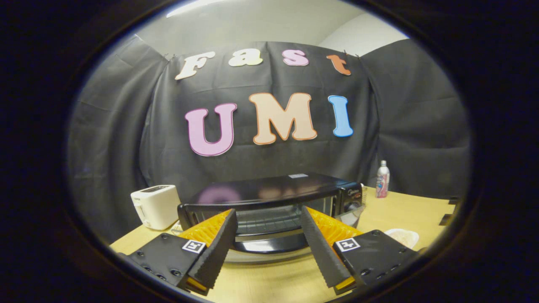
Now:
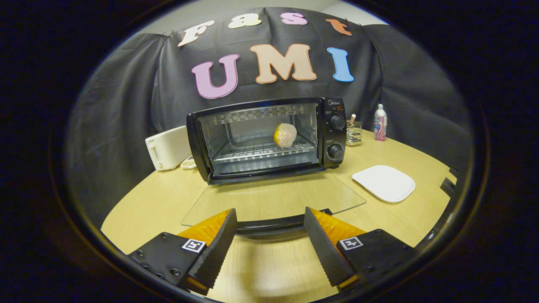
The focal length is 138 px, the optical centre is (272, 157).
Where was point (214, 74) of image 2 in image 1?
[208, 126]
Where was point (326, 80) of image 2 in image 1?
[326, 138]
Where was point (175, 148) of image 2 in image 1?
[163, 212]
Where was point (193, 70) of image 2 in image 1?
[187, 116]
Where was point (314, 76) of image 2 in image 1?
[314, 135]
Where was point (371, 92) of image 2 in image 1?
[369, 143]
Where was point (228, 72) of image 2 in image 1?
[224, 126]
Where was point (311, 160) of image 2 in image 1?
hidden
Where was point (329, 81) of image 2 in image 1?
[329, 138]
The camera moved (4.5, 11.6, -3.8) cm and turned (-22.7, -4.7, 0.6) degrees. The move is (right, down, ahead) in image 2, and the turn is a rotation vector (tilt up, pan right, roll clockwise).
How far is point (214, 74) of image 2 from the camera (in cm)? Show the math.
In image 1: (208, 126)
Lens distortion: too large to triangulate
Estimated depth ≈ 59.5 cm
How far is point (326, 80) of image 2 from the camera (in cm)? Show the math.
In image 1: (326, 138)
Lens distortion: too large to triangulate
Estimated depth ≈ 64.6 cm
